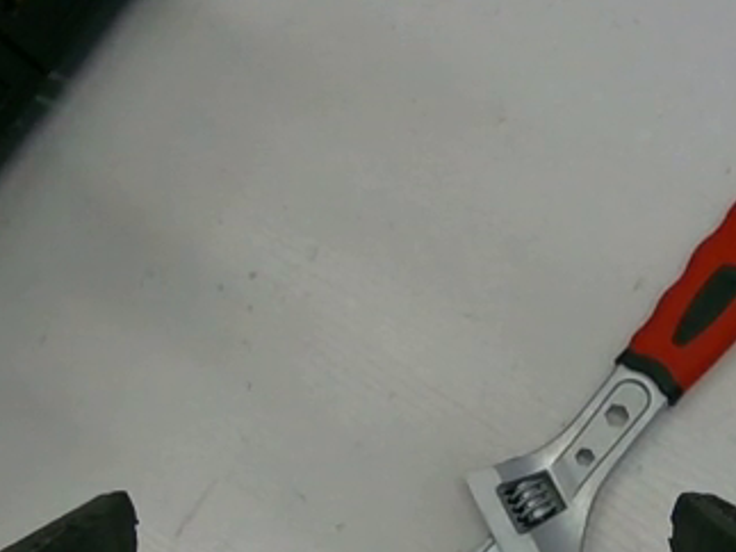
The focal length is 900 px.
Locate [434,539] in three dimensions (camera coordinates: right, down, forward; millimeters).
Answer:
(26, 104, 345)

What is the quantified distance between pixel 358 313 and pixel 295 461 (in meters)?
0.069

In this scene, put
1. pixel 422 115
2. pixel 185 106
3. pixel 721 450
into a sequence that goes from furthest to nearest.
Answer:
pixel 185 106
pixel 422 115
pixel 721 450

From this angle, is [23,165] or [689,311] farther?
[23,165]

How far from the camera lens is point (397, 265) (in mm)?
395

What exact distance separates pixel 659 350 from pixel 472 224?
0.100m

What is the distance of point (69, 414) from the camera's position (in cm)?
40.0

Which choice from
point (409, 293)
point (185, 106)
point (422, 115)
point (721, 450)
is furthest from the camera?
point (185, 106)

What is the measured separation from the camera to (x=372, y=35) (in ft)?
1.467

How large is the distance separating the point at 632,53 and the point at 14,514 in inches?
13.47

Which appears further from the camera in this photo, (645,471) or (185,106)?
(185,106)

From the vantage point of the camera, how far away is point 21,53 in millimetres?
440

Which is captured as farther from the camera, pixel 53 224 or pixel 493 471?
pixel 53 224

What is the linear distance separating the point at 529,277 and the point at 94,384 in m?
0.198

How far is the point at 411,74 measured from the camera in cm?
43.3

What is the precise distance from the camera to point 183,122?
0.451 metres

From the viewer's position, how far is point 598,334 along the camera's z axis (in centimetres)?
36.4

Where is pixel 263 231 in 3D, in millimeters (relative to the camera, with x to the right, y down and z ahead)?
(-47, -19, 416)

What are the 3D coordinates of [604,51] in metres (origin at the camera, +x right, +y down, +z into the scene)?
(0.108, -0.102, 0.417)

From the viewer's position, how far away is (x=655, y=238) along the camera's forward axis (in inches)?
14.79

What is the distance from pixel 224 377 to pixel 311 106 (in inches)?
5.40

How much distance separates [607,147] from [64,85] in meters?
0.273

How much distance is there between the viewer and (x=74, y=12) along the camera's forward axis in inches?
17.85
